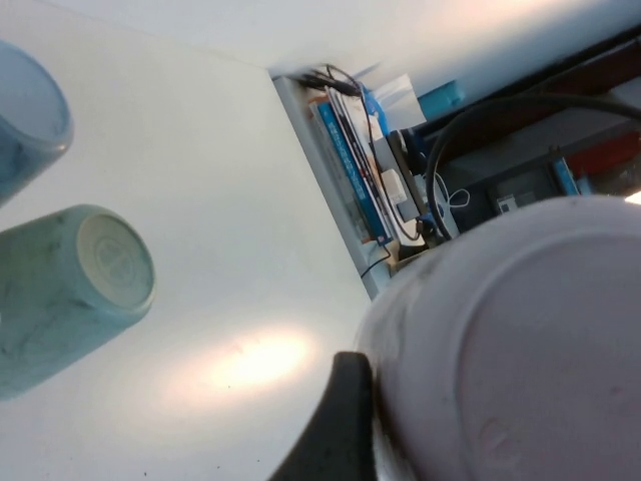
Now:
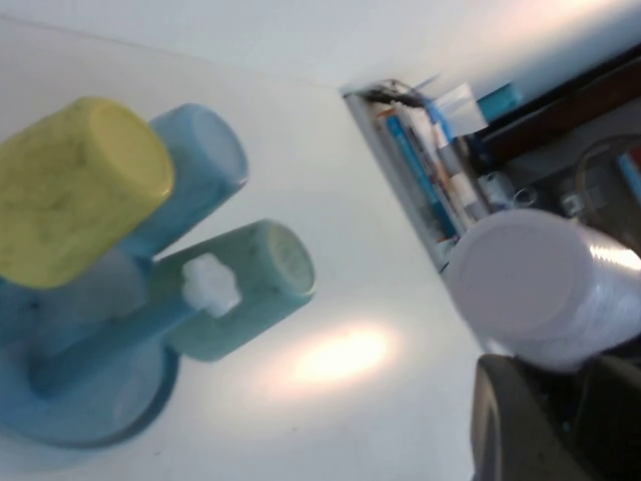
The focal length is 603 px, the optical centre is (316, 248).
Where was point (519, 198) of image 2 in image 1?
[453, 201]
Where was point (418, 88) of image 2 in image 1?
[356, 77]
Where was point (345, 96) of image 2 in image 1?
[274, 78]
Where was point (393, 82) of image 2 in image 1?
[328, 67]
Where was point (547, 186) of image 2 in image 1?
[484, 189]
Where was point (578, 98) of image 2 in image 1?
[520, 103]
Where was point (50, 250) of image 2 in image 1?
out of view
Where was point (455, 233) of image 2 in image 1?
[381, 234]
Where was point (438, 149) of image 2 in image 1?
[372, 142]
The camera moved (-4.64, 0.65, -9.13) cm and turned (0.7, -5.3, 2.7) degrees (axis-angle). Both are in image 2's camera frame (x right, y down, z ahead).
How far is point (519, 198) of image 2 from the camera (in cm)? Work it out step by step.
Same point in image 1: (453, 201)
Lens distortion: small
Without the rotation = (453, 201) rotated by (-0.7, 5.3, -2.7) degrees = (511, 199)
Parallax in x = 511 − 519 = -8 px, too small to triangulate
Estimated depth ≈ 223.1 cm
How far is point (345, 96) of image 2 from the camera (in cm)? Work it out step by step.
Same point in image 1: (274, 78)
Lens distortion: small
Without the rotation = (274, 78) rotated by (-0.7, 5.3, -2.7) degrees = (322, 87)
Parallax in x = 322 − 345 = -23 px
Pixels from centre = 322 − 316 = 6 px
Depth = (focal length × move right − pixels from centre × move ahead) ÷ parallax = (603 × (-4.64) − 6 × (-9.13)) ÷ (-23) = (-2797.92 − (-54.78)) ÷ (-23) = -2743.14 ÷ (-23) = 119.3 cm
